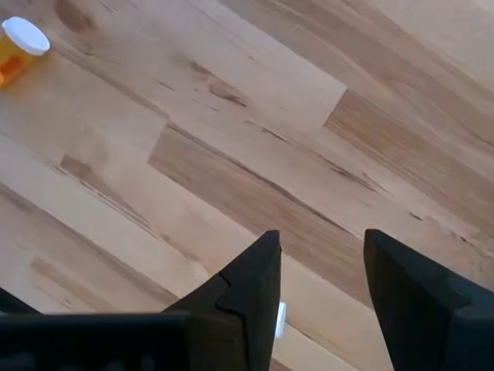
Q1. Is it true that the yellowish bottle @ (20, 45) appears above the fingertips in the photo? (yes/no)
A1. Yes.

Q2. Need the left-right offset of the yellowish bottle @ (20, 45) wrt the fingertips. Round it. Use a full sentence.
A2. Measured sideways from the fingers, the position of the yellowish bottle @ (20, 45) is 21 centimetres left.

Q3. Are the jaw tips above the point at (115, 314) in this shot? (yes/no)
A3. Yes.

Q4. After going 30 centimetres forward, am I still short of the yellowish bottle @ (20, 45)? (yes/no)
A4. no

